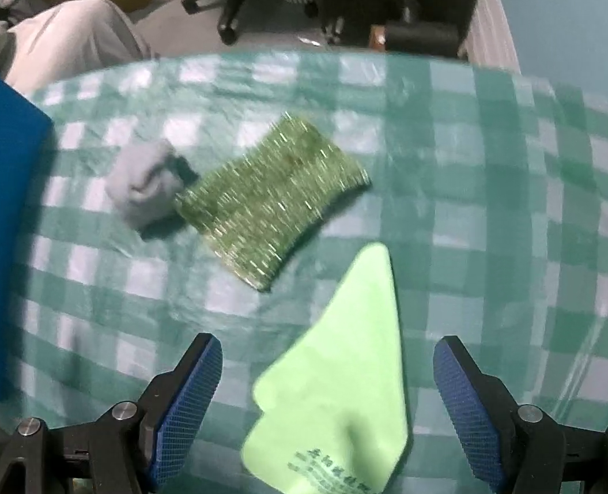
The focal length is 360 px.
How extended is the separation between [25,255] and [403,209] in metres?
0.337

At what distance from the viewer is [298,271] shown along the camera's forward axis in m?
0.220

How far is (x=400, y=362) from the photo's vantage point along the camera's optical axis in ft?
0.637

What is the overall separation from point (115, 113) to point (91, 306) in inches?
6.78

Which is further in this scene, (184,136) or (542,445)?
(184,136)

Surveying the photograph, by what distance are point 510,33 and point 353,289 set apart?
70.3 centimetres

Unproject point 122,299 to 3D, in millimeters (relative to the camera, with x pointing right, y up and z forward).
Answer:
(-134, -38, 236)

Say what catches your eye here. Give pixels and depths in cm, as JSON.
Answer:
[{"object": "balled grey cloth", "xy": [143, 186], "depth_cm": 21.4}, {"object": "lime green wiping cloth", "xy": [342, 408], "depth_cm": 19.4}]

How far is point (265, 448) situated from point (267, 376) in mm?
48

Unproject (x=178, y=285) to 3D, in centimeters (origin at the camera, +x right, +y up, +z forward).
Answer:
(-8.5, -2.5, 23.1)

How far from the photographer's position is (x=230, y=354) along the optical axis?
21.5 centimetres

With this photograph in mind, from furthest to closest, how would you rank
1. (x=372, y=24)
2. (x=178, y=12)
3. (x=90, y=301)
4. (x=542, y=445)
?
(x=178, y=12)
(x=372, y=24)
(x=90, y=301)
(x=542, y=445)

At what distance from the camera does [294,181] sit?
0.730ft

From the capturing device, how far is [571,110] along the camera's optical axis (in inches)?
8.31

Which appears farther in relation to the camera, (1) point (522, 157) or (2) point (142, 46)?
(2) point (142, 46)

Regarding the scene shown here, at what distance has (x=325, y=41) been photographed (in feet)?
3.572

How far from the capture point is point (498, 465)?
5.7 cm

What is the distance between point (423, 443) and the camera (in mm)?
182
